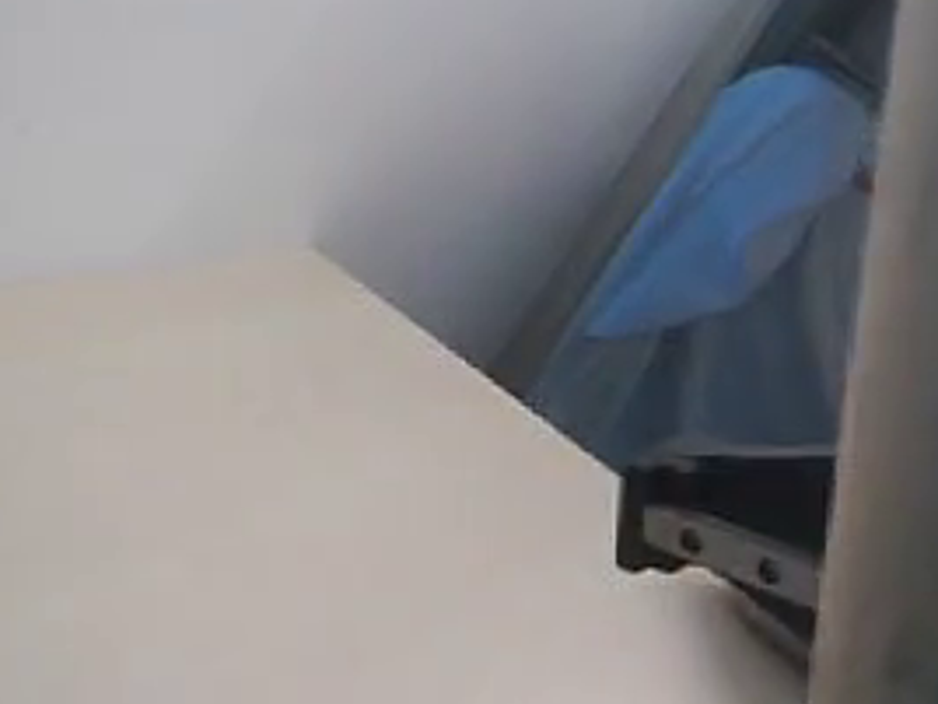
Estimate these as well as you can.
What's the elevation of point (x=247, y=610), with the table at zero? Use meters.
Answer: 0.000
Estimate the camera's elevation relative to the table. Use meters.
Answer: 0.310
